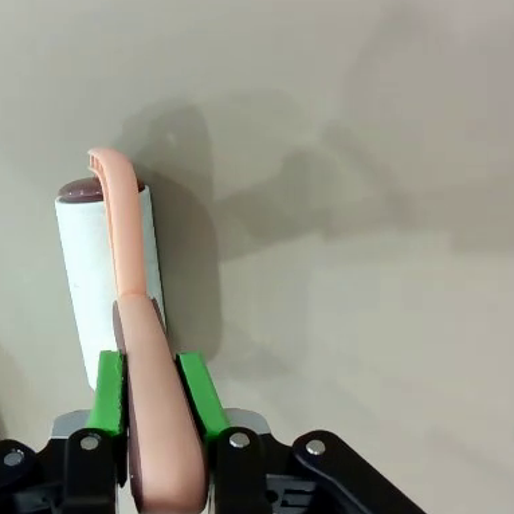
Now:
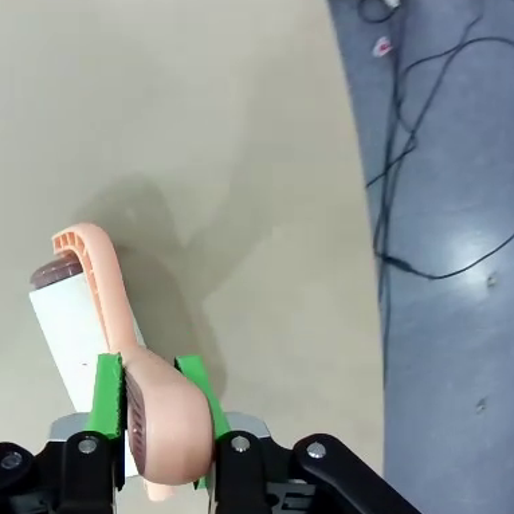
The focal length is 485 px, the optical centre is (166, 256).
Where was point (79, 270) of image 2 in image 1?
moved
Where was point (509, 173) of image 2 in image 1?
out of view
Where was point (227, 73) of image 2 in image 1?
out of view
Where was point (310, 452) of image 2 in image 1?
on the gripper
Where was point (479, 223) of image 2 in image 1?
out of view
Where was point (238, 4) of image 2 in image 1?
out of view
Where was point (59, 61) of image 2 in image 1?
out of view
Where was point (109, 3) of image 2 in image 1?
out of view
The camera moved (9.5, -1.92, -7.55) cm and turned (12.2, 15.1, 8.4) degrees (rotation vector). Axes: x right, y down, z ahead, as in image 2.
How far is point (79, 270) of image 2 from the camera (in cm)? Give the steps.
Same point in image 1: it moved, so can't triangulate
Depth by eye ~ 19.9 cm
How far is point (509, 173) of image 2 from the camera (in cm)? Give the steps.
Same point in image 1: out of view, so can't triangulate
Depth by eye ~ 88.1 cm
